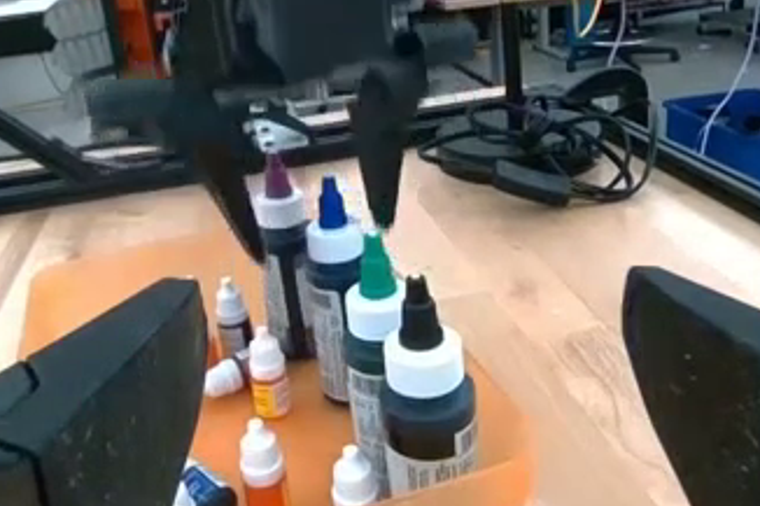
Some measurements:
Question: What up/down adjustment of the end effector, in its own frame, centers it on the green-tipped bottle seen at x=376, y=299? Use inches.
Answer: down: 3.4 inches

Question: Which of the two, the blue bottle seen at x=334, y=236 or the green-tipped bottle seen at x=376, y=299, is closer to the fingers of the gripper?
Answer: the green-tipped bottle

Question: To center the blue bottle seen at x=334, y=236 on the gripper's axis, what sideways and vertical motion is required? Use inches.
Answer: left: 0.6 inches, then down: 4.1 inches

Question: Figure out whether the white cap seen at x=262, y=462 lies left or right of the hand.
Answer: left

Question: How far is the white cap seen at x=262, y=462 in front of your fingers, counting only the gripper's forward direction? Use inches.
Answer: 5.5 inches

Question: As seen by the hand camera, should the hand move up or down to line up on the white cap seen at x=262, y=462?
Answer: down

